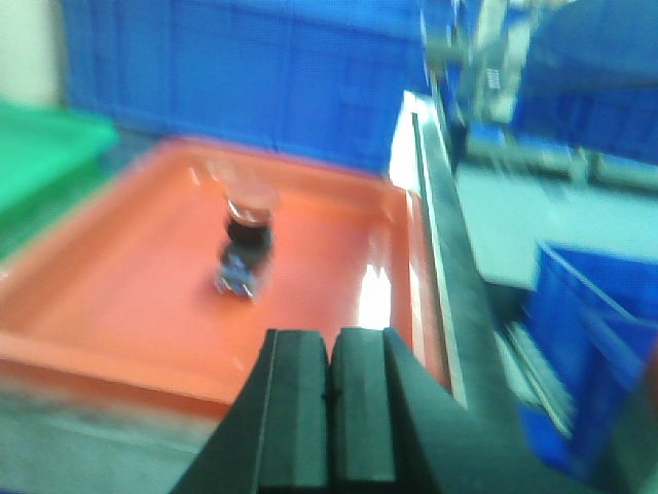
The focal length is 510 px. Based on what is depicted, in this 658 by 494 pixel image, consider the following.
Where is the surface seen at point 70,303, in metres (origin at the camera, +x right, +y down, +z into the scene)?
(-0.165, 0.045, 0.324)

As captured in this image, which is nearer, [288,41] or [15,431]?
[15,431]

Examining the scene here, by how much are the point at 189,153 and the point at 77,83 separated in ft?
0.700

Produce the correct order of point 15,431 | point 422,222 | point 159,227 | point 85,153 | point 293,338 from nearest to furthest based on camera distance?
point 293,338
point 15,431
point 159,227
point 422,222
point 85,153

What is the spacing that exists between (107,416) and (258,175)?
32.5 centimetres

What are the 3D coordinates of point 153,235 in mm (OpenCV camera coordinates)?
(-141, 3, 408)

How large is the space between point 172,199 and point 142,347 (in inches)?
7.72

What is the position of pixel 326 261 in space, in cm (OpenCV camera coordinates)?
(-0.3, 2.5, 41.7)

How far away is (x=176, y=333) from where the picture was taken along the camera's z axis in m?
0.315

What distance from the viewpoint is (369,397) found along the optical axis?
88mm

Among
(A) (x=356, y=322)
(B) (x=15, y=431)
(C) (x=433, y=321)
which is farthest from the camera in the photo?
(A) (x=356, y=322)

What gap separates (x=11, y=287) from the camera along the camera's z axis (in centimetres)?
29.3

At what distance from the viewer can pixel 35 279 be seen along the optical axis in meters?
0.311

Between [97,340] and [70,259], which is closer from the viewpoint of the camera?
[97,340]

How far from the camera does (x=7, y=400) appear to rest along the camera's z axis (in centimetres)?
24.1

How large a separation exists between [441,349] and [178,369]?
0.515 ft

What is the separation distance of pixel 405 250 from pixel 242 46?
323 millimetres

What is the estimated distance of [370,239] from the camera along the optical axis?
463mm

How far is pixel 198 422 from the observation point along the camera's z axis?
243 mm

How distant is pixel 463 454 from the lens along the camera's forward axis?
0.067 metres

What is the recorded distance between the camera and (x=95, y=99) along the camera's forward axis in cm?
62.5

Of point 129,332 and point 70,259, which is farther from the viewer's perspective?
point 70,259

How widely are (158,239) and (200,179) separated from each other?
0.393ft
